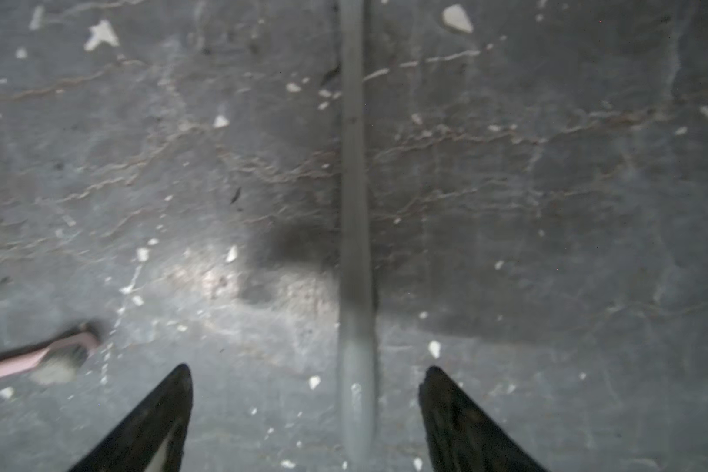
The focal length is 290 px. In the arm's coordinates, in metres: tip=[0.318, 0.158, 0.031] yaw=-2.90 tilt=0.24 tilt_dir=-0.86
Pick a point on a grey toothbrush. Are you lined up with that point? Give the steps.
Grey toothbrush: pixel (354, 327)
Where the gripper would land: (319, 333)
Gap right in the image ~ 0.014 m
Gap up in the image ~ 0.004 m
Image right, in the arm's axes = (cos(yaw), sin(yaw)) = (cos(-2.90), sin(-2.90)) = (-0.971, -0.239)
Image up, in the arm's axes = (-sin(yaw), cos(yaw)) = (0.239, -0.971)
Move = gap right * image right + gap up * image up = 0.014 * (-0.971, -0.239) + 0.004 * (0.239, -0.971) = (-0.013, -0.007) m
Target = tip + move = (0.318, 0.158) + (-0.013, -0.007) = (0.305, 0.151) m
Distance to move = sqrt((-0.013)**2 + (-0.007)**2) = 0.015 m
Lined up (within 0.02 m)? 0.015 < 0.02, so yes
